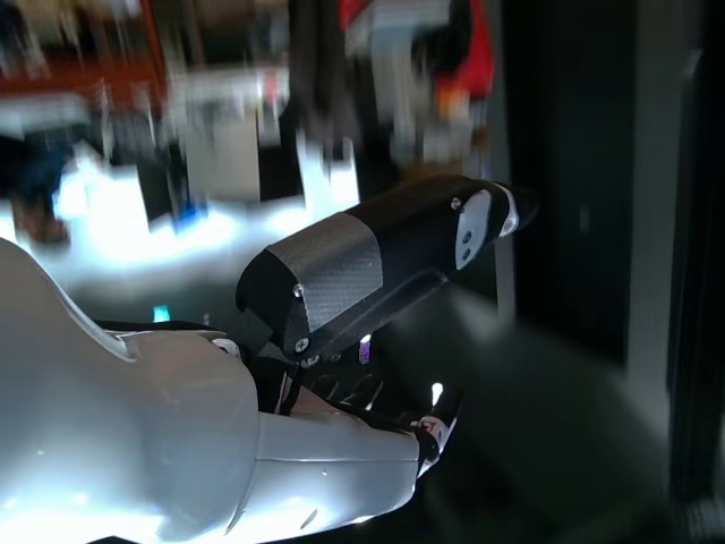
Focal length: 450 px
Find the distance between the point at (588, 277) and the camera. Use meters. Roughly 2.762 m.
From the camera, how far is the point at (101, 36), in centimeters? Roughly 133.3 cm.
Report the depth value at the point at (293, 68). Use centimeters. Roughly 189.1 cm.
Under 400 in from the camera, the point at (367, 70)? Yep.
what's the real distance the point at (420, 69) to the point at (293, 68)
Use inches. Roughly 21.3 in.
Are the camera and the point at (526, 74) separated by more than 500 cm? Nope.
